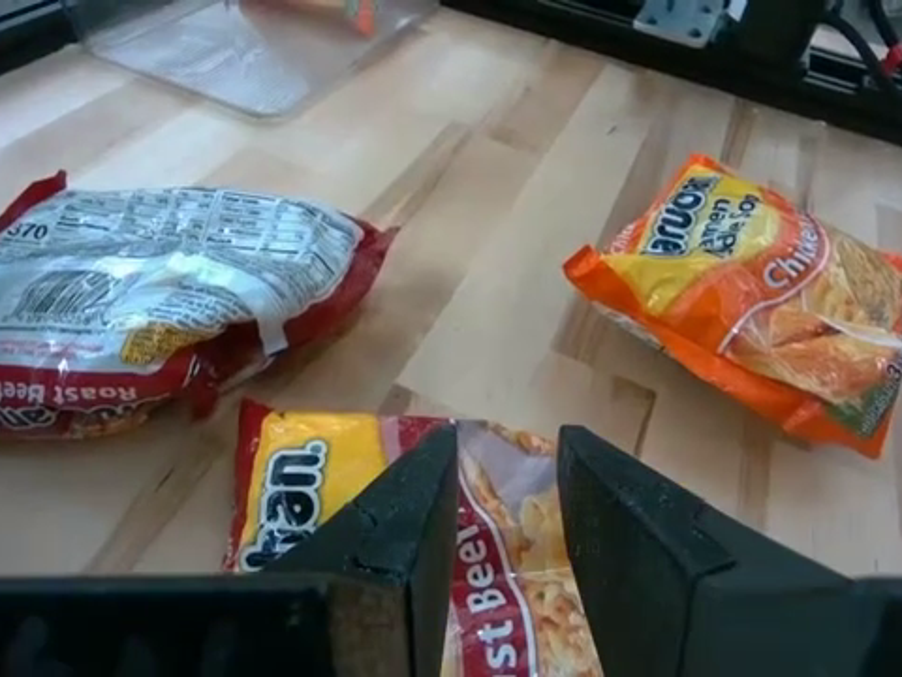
- The red-and-yellow roast beef packet at column 299, row 499: which way does the orange chicken packet at column 750, row 283 have to move to get there, right or left?
1: right
2: left
- 2
- Could you check if the orange chicken packet at column 750, row 283 is to the left or right of the red packet at column 111, row 299 in this image?
1: right
2: left
- 1
- With the gripper fingers opening to 20 centimeters, is the orange chicken packet at column 750, row 283 narrow enough to fit between them?
1: No
2: Yes
- 2
- To bring the red-and-yellow roast beef packet at column 299, row 499 over to the red packet at column 111, row 299, does the robot need to move it down or up in the image?
1: up
2: down
- 1
- If someone slid the red-and-yellow roast beef packet at column 299, row 499 over to the orange chicken packet at column 750, row 283, would it travel up or down in the frame?
1: up
2: down
- 1
